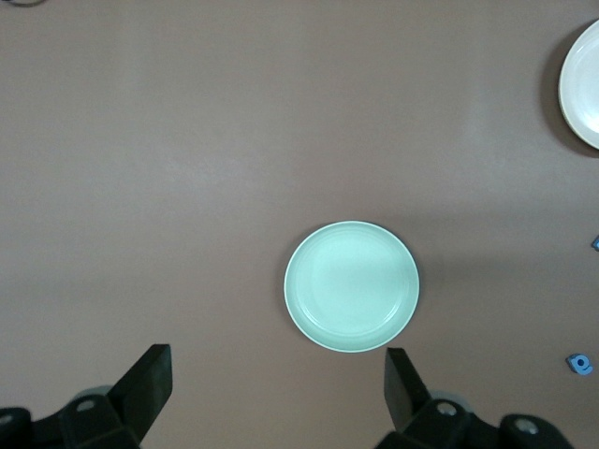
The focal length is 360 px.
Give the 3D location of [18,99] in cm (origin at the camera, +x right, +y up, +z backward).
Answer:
(-43.8, 19.9, -55.5)

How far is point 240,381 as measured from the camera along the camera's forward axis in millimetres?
585

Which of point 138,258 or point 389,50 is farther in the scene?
point 138,258

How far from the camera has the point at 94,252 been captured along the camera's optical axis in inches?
22.60

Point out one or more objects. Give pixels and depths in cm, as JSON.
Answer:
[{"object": "green plate", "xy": [350, 284], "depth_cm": 56.0}]

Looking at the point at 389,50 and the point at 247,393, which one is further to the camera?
the point at 247,393

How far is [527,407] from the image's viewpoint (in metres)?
0.57

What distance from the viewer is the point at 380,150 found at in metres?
0.54

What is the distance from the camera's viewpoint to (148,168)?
559 millimetres

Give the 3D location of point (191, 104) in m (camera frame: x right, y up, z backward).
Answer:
(-0.168, 0.188, -0.548)

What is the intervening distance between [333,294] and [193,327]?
0.759ft

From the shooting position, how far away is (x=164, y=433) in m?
0.60

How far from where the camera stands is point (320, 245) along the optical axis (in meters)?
0.55

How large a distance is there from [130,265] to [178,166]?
0.18 m

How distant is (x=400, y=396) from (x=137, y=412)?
0.09 metres

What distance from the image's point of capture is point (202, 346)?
0.58m

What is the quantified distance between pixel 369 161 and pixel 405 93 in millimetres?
113
